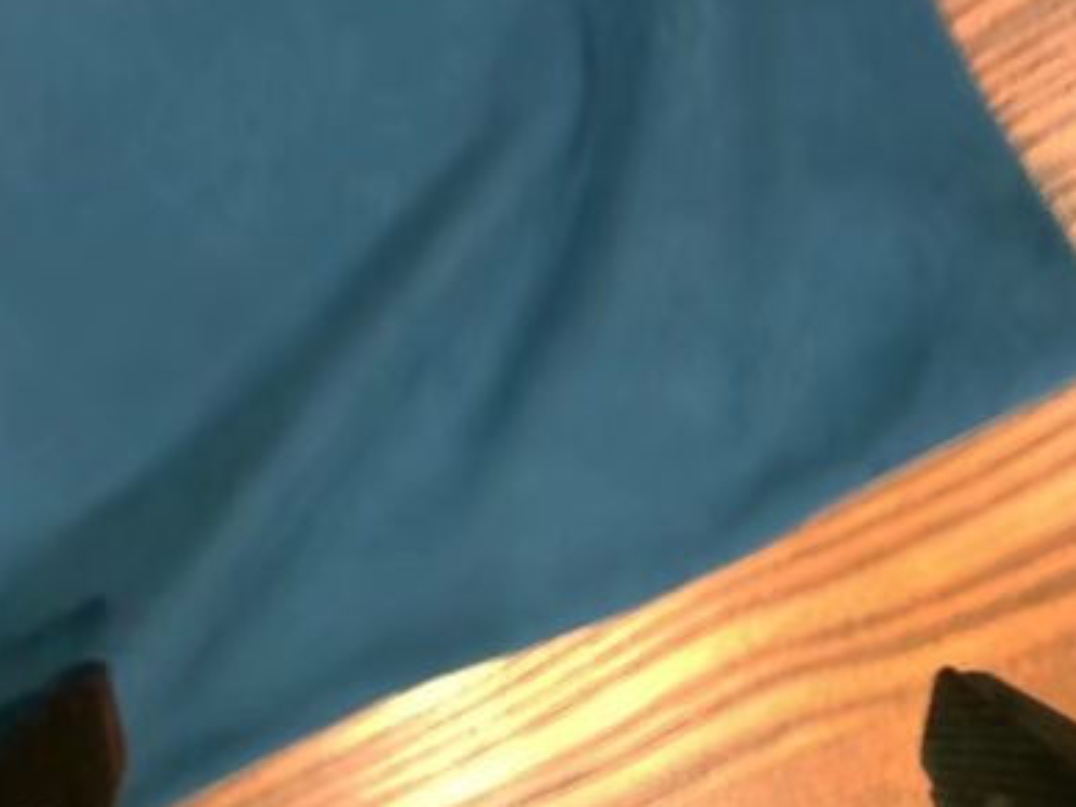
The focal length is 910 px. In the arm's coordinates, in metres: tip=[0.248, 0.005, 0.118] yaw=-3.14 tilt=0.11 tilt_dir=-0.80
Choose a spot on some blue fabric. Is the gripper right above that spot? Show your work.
Blue fabric: pixel (332, 257)
Going straight down, the gripper lands at: (586, 343)
Error right in the picture ≈ -0.061 m
Error up in the picture ≈ 0.019 m
Picture right, in the arm's axes = (cos(yaw), sin(yaw)) = (cos(-3.14), sin(-3.14)) = (-1.000, -0.002)
Picture up, in the arm's axes = (-sin(yaw), cos(yaw)) = (0.002, -1.000)
Move = error right × picture right + error up × picture up = -0.061 × (-1.000, -0.002) + 0.019 × (0.002, -1.000) = (0.061, -0.019) m
New position = tip + move = (0.248, 0.005) + (0.061, -0.019) = (0.309, -0.014) m
Distance to move = √(0.061² + (-0.019)²) = 0.064 m
Lined up (within 0.02 m)? 0.064 ≥ 0.02, so no
